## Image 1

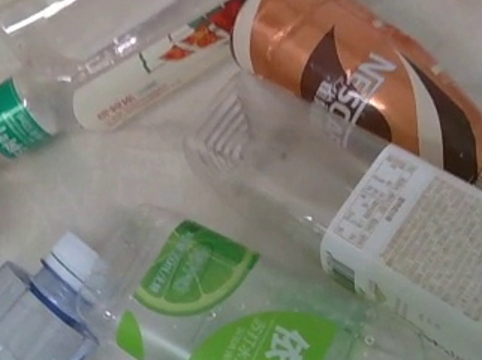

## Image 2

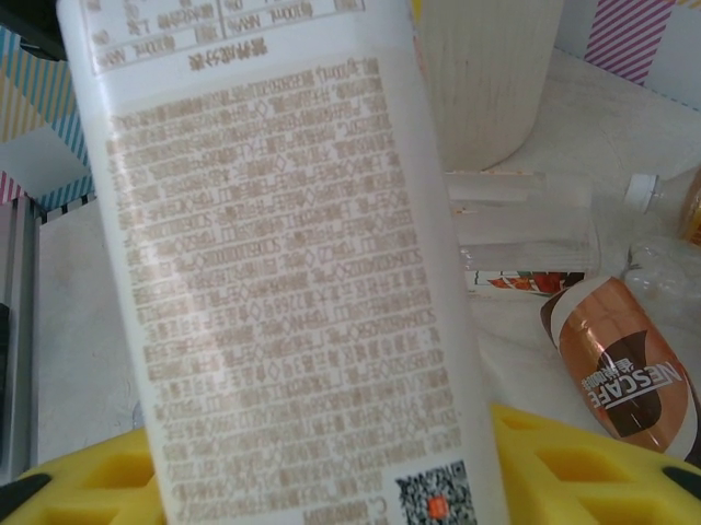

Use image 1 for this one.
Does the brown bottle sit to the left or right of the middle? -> right
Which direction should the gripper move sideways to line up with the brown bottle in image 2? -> right
